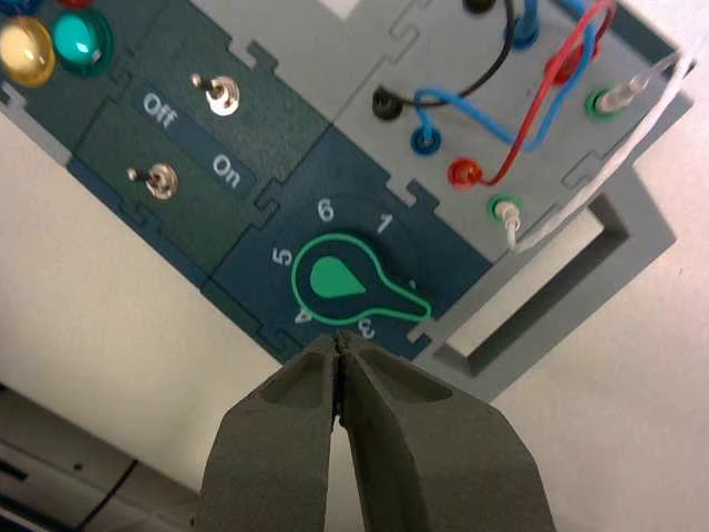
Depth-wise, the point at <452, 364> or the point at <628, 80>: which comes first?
The point at <628, 80>.

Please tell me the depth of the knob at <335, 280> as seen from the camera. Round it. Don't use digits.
Twenty-one centimetres.

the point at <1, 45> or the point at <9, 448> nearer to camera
The point at <1, 45>.

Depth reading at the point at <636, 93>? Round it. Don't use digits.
Twenty centimetres.

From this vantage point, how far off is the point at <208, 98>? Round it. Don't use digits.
Twenty-two centimetres.

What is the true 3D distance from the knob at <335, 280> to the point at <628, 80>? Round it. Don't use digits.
Fourteen centimetres.

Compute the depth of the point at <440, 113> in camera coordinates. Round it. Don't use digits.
Twenty-one centimetres.

